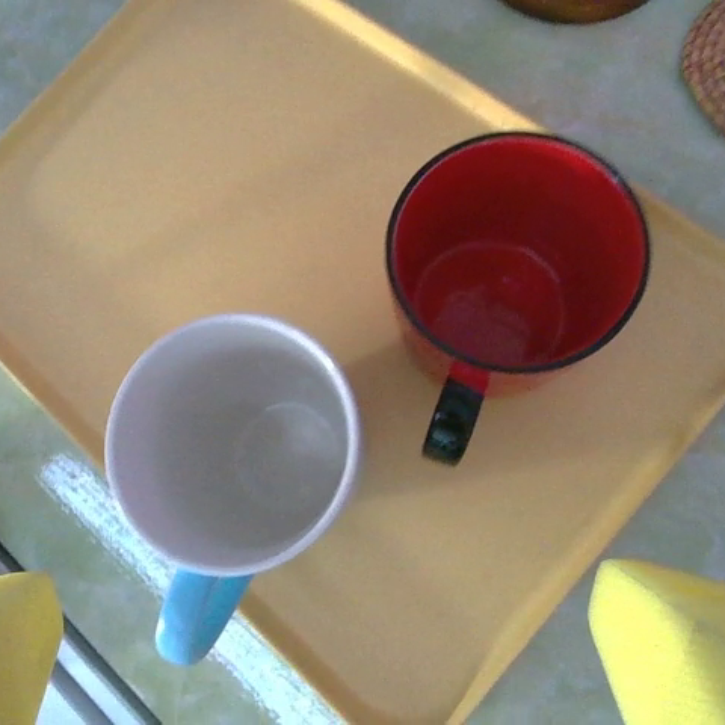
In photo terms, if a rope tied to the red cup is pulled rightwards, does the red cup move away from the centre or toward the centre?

away from the centre

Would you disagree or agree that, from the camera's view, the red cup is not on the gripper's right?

disagree

